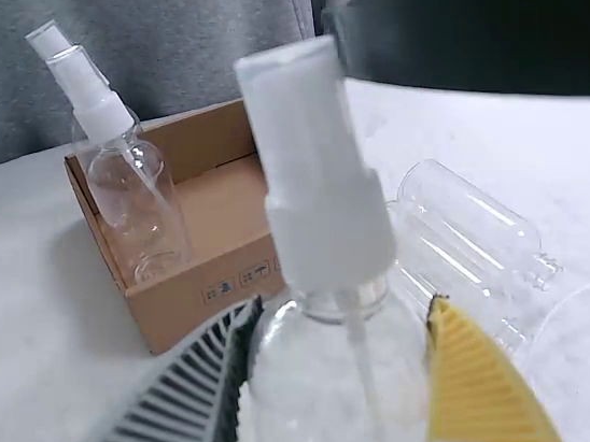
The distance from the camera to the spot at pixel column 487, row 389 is 9 cm.
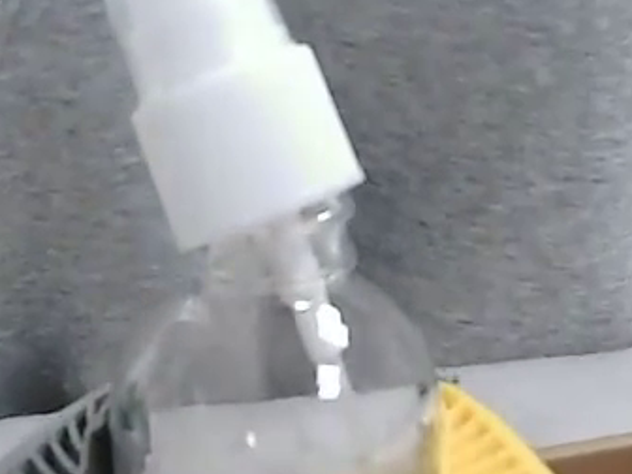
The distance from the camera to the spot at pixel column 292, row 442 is 10 cm.
